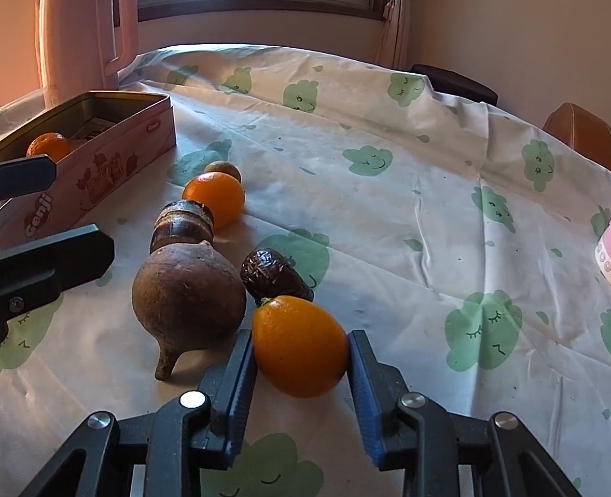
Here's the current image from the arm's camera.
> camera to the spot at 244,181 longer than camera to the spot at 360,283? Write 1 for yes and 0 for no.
1
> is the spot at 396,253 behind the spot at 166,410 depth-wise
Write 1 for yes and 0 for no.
1
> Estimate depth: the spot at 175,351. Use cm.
The camera is 11.9 cm from the spot at 175,351.
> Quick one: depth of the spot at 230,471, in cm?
Approximately 9.8 cm.
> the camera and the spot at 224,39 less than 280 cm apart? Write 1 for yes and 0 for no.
1
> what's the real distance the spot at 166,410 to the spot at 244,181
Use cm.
Roughly 18.7 cm in a straight line.
